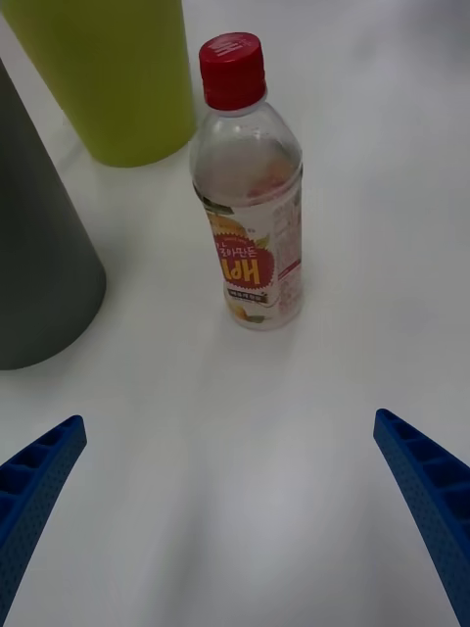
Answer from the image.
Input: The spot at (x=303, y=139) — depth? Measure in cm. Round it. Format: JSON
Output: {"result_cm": 47}
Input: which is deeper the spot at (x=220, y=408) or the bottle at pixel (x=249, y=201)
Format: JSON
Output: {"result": "spot at (x=220, y=408)"}
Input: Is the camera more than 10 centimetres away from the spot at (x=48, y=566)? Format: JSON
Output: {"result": true}
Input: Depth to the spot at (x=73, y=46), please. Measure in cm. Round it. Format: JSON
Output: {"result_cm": 37}
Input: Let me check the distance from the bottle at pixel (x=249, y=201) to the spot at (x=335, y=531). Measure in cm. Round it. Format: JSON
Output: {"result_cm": 22}
